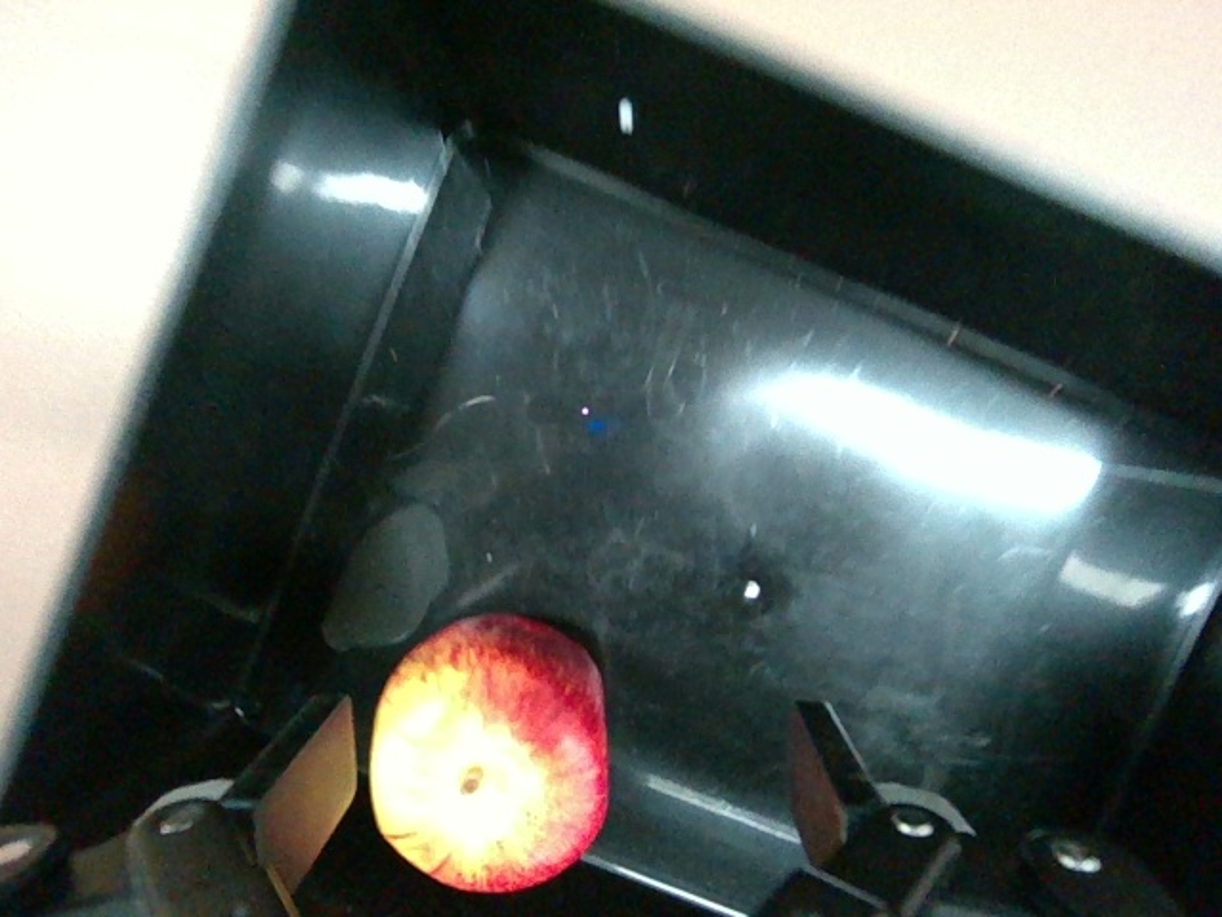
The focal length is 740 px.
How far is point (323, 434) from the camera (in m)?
0.241
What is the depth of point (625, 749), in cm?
25.7
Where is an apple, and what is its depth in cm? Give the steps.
Location: (491, 751)
Endpoints: (369, 753), (608, 753)
Size in the image = 608 - 369 = 239 px
True size: about 6.2 cm
Depth = focal length * true size / size in the image = 740 * 6.2 / 239 = 19.2 cm
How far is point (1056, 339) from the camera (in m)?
0.221
